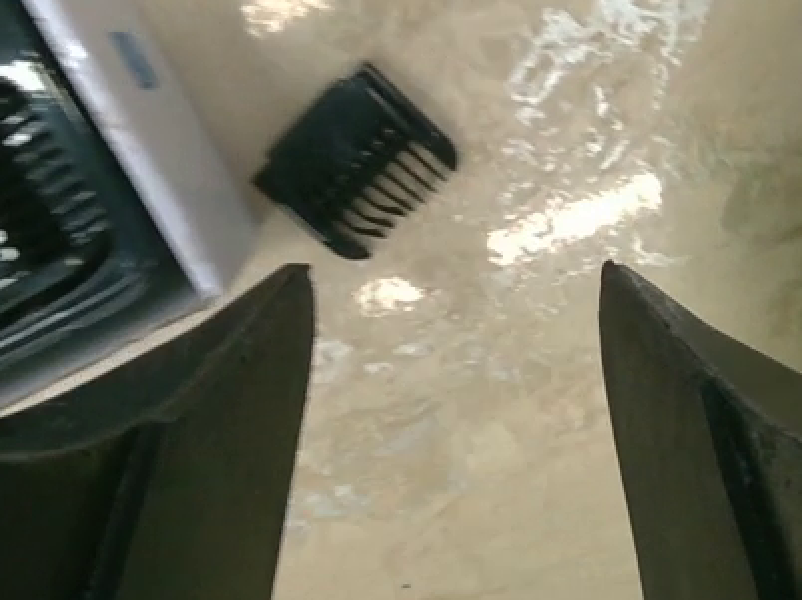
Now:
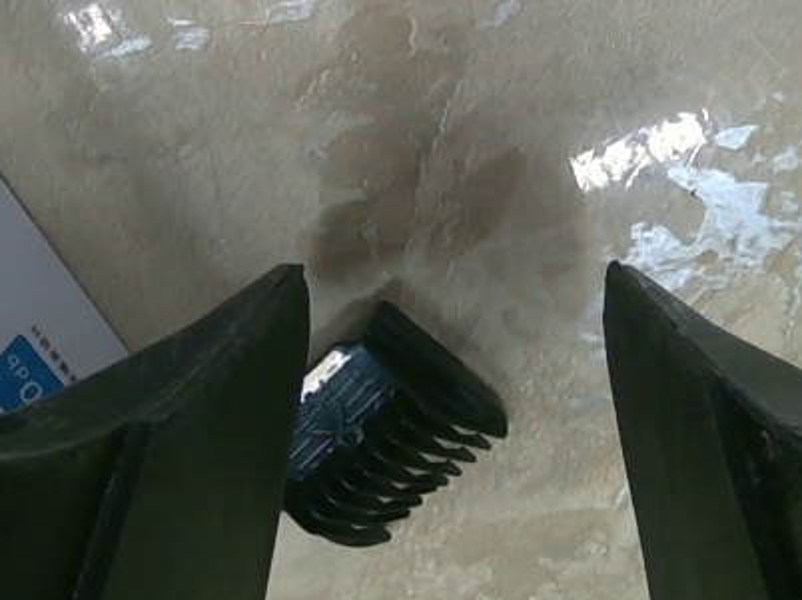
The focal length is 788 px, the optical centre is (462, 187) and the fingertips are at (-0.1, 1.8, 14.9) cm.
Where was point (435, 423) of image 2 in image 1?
[405, 164]
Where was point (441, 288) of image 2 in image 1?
[410, 52]
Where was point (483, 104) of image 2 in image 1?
out of view
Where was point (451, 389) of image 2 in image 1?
[416, 137]
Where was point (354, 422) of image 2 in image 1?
[348, 157]
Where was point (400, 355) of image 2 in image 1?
[379, 106]
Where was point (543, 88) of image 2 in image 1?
out of view
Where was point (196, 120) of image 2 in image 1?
out of view
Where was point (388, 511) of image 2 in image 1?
[372, 233]
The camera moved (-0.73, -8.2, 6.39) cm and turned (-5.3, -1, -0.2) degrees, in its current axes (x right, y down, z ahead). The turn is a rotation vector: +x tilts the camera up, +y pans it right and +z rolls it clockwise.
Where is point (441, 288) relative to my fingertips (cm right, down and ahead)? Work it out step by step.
Same point in image 1: (410, 52)
Lens distortion: small
With the camera's turn undone = (410, 52) rotated by (5.3, 1, 0.2) degrees = (423, -24)
Disparity in y = -24 - 288 = -312 px
Pixels from centre = -24 - 187 = -211 px
Depth = (focal length * move down - pixels from centre * move ahead) / disparity = (788 * (-8.2) - (-211) * 6.39) / (-312) = (-6461.6 - (-1348.29)) / (-312) = -5113.31 / (-312) = 16.4 cm
Right of the camera = (x - centre x) * depth / focal length = (441 - 462) * 16.4 / 788 = -0.4 cm
Down from the camera = (y - centre y) * depth / focal length = (288 - 187) * 16.4 / 788 = 2.1 cm
From the fingertips = (right, down, depth) - fingertips = (-0.4, 2.1, 16.4) - (-0.1, 1.8, 14.9) = (-0.3, 0.3, 1.5) cm
Would the fingertips close on that exact spot? maybe
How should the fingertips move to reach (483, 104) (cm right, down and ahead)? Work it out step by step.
Same point in image 1: out of view, so can't triangulate
Depth by eye ~ 15.3 cm
Right of the camera = (x - centre x) * depth / focal length = (483 - 462) * 15.3 / 788 = 0.4 cm
Down from the camera = (y - centre y) * depth / focal length = (104 - 187) * 15.3 / 788 = -1.6 cm
From the fingertips = (right, down, depth) - fingertips = (0.4, -1.6, 15.3) - (-0.1, 1.8, 14.9) = (0.5, -3.4, 0.4) cm
Would the fingertips close on that exact spot? no
